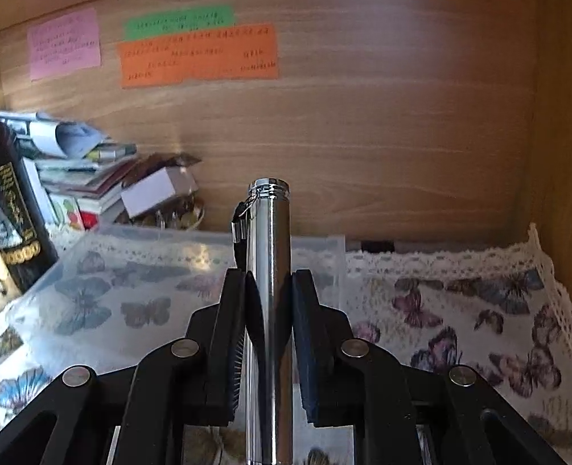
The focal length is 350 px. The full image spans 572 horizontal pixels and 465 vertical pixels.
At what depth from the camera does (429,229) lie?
435 millimetres

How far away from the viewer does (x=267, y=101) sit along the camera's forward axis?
1.262ft

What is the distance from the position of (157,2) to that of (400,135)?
1.087ft

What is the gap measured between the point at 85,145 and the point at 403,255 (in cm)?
41.5

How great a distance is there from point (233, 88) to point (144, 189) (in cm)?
15.8

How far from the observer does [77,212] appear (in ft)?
1.198

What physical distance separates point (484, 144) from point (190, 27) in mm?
377

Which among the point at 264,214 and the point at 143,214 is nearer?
the point at 264,214

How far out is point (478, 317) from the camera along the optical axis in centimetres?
30.0

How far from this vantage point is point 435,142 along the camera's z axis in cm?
37.7

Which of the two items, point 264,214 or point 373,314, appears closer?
point 264,214

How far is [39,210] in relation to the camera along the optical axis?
0.347 meters

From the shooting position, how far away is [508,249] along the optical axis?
351 millimetres

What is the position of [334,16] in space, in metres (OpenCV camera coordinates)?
(0.055, -0.229, 0.322)

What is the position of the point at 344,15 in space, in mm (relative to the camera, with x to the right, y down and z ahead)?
(66, -229, 320)

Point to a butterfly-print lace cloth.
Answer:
(472, 308)

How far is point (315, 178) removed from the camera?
42.5 centimetres

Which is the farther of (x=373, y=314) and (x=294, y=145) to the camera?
(x=294, y=145)
